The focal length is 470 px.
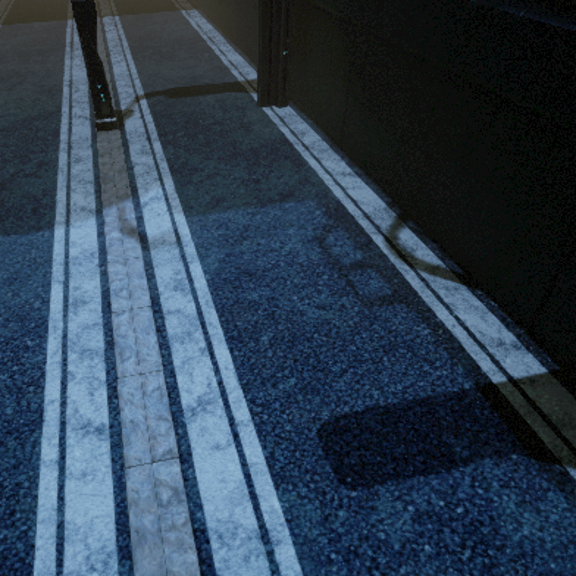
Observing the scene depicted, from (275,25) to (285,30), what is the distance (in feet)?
0.99

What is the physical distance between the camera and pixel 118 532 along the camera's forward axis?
3836mm

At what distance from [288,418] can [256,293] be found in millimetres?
2230

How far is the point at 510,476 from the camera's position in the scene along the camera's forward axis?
4622 millimetres

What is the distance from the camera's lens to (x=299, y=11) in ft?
39.5

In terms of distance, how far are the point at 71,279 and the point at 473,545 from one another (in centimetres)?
605

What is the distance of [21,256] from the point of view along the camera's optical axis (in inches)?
283

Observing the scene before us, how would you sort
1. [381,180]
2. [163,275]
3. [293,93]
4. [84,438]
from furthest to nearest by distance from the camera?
[293,93] > [381,180] > [163,275] > [84,438]

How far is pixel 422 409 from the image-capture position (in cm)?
522

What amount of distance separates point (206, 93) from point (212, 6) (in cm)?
906

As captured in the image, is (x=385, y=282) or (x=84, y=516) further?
(x=385, y=282)

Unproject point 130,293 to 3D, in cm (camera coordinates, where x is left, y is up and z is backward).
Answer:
(227, -9, -655)

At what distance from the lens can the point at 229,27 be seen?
1840cm

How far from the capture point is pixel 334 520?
4090mm

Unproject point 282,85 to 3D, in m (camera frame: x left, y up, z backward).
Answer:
(0.22, 4.85, -12.55)

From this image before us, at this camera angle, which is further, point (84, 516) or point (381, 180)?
point (381, 180)

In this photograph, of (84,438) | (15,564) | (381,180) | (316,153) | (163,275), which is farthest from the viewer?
(316,153)

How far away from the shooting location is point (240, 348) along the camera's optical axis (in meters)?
5.80

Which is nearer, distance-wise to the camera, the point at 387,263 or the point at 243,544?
the point at 243,544

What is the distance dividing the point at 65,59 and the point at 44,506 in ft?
55.1

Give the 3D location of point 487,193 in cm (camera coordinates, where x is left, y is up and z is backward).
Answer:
(-253, 116, -676)

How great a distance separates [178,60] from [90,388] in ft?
46.6

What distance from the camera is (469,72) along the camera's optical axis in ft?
21.5
